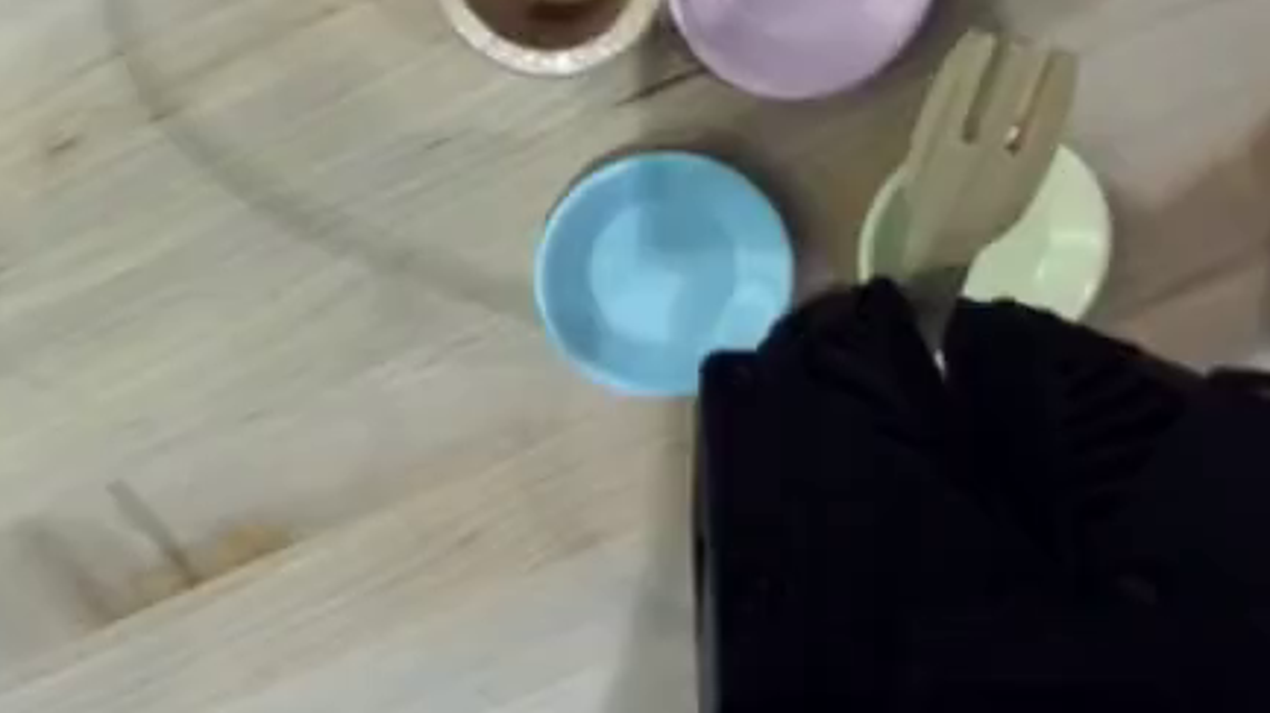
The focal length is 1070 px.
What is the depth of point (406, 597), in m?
0.36
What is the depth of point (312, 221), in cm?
32.1
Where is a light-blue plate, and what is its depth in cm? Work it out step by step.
Pixel: (664, 256)
Endpoints: (571, 360), (749, 181)
Size in pixels = sqrt((749 - 571)^2 + (360 - 181)^2) = 252 px
True size: about 7.8 cm
Distance = focal length * true size / size in pixels = 1070 * 7.8 / 252 = 33.1 cm
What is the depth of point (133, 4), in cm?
29.8
